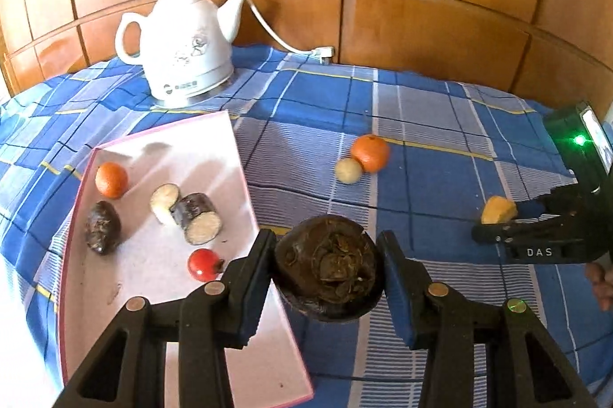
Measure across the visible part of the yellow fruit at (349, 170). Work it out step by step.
Physical size ≈ 2.7 cm
Endpoints: (334, 170), (362, 170)
Size in pixels = 362 - 334 = 28 px
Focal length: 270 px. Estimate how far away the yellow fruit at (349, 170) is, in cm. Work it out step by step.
Distance = focal length × physical size / size in pixels = 270 × 2.7 / 28 = 26.0 cm
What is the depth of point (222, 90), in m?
0.401
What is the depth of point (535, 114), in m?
0.400
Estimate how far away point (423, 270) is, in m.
0.085
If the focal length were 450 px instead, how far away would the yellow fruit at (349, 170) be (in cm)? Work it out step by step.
Distance = focal length × physical size / size in pixels = 450 × 2.7 / 28 = 43.4 cm
